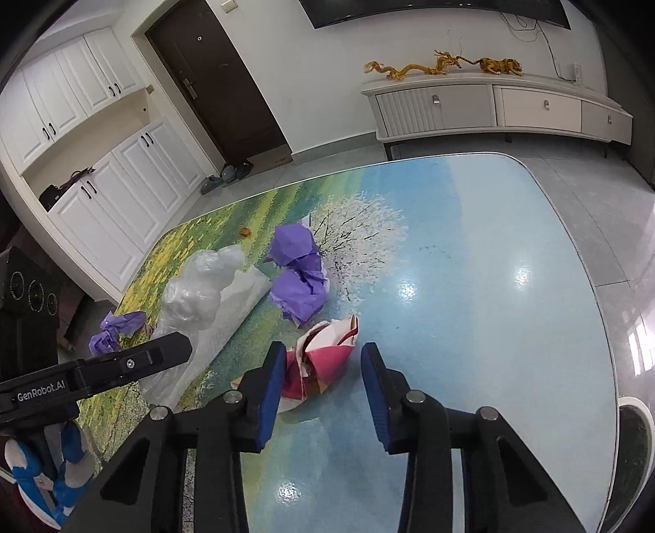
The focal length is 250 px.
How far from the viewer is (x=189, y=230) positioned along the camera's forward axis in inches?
14.24

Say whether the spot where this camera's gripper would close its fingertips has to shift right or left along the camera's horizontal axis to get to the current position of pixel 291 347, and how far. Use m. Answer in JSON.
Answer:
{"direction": "left", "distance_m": 0.021}

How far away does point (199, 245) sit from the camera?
306 millimetres

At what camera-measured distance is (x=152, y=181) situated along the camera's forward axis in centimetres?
160.3

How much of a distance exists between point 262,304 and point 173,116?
250.7cm

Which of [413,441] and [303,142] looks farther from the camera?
[303,142]

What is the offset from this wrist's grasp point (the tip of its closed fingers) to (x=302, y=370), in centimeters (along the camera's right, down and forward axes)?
(-1.1, 0.3, -1.6)

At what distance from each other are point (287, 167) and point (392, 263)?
5.640ft

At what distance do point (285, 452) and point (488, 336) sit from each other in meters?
0.125

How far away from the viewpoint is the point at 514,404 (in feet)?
0.275

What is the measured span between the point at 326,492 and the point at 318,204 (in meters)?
0.237

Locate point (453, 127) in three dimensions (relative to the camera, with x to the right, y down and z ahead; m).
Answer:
(0.626, -0.761, 0.918)

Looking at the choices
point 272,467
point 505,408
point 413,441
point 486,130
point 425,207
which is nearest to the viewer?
point 413,441

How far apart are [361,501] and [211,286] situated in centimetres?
13.5

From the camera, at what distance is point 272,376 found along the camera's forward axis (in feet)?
0.299

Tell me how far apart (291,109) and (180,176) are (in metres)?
1.284

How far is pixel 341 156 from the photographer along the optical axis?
1.423m

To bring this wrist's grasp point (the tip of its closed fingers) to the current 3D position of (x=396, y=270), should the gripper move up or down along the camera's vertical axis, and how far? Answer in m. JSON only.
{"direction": "up", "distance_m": 0.046}

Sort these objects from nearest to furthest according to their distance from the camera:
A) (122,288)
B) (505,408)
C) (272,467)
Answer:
(505,408) → (272,467) → (122,288)

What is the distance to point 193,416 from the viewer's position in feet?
0.227

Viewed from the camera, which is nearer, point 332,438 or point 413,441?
point 413,441

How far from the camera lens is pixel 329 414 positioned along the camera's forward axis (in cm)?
12.0

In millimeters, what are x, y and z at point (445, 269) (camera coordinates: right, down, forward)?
(76, -10, 145)

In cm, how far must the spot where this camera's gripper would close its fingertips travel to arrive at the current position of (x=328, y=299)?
4.7

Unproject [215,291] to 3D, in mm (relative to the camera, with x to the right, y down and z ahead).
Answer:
(-60, 3, 131)

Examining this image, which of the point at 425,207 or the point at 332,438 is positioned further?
the point at 425,207

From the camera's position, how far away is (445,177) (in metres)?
0.198
